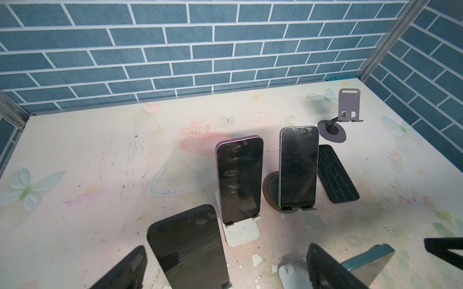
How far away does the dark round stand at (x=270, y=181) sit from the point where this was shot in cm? 37.1cm
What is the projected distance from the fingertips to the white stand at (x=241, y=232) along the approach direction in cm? 15.5cm
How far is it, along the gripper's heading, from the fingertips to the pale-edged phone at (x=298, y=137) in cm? 20.6cm
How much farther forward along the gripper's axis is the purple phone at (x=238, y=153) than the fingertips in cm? 14.2cm
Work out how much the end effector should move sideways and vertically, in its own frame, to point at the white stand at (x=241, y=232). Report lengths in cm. 3.0cm to the right, then 17.9cm down
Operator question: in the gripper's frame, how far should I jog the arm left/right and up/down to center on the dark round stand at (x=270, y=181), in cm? 10.2cm to the right, then 13.1cm down
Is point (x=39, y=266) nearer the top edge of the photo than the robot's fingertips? no
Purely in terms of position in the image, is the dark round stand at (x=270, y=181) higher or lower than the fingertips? higher
